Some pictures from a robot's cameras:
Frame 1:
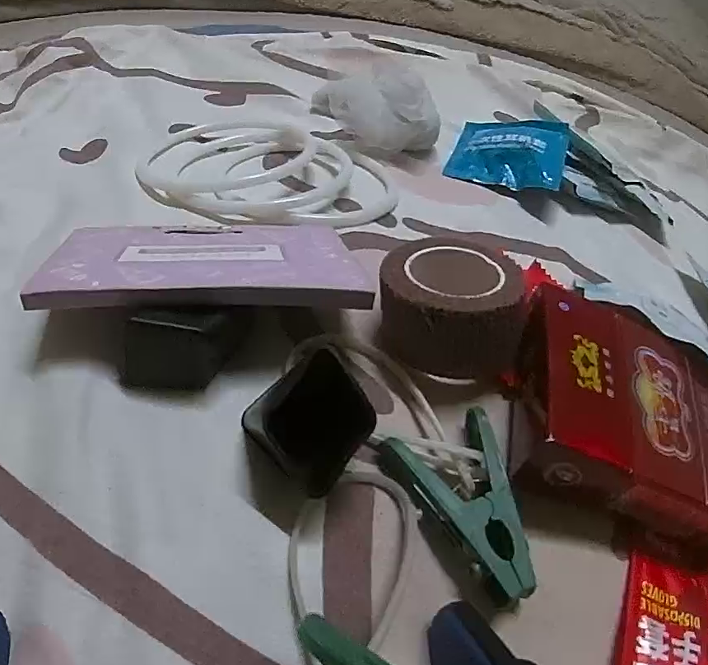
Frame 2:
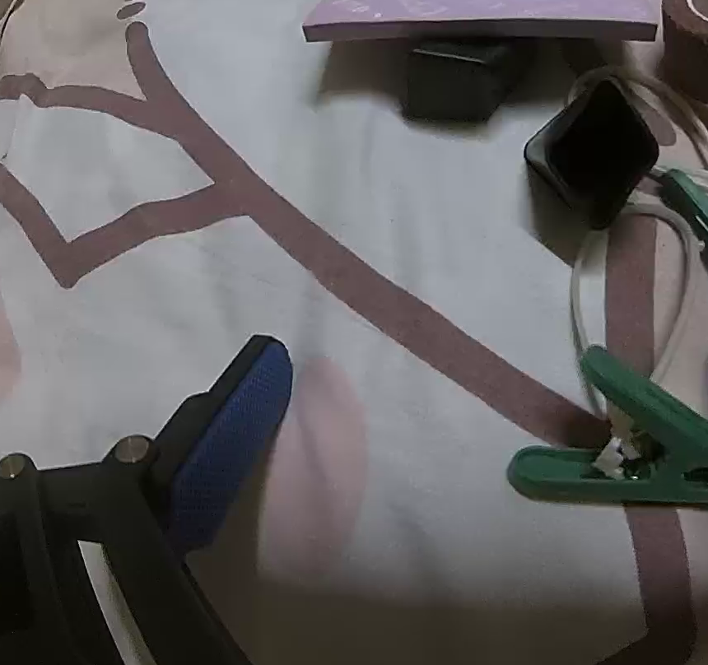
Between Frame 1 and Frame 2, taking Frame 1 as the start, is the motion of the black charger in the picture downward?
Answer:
No.
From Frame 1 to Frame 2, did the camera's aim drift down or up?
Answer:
Down.
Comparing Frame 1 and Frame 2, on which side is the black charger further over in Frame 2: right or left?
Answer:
Right.
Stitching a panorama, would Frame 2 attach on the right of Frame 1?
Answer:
No.
